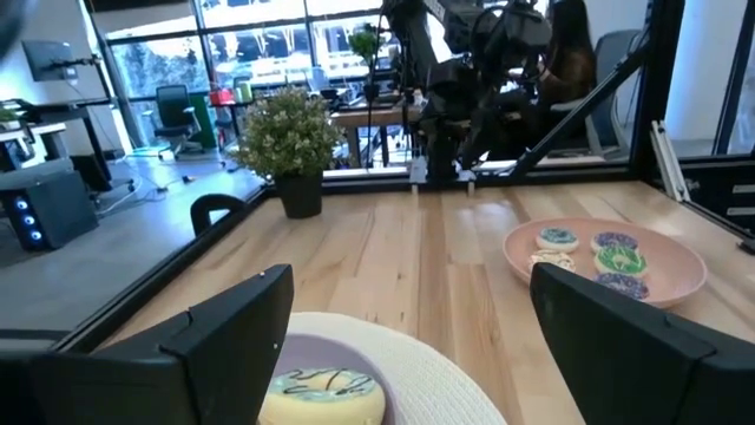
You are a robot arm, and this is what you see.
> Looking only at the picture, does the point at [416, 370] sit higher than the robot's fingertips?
No.
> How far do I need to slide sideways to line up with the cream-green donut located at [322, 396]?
4.5 centimeters to the left.
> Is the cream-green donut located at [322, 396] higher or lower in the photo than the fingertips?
Lower.
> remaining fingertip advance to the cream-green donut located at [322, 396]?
Approximately 8.2 centimeters.
